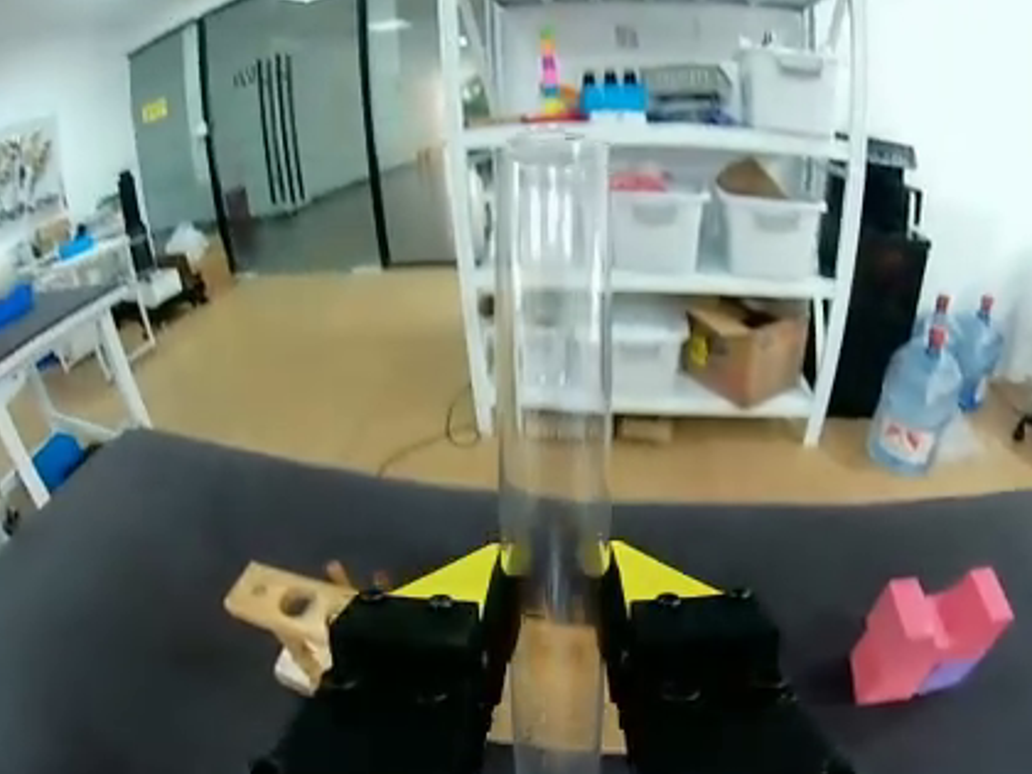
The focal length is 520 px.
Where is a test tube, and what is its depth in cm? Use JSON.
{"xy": [551, 183], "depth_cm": 8.9}
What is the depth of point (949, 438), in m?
1.548
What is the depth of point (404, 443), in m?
1.760
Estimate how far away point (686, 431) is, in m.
1.743
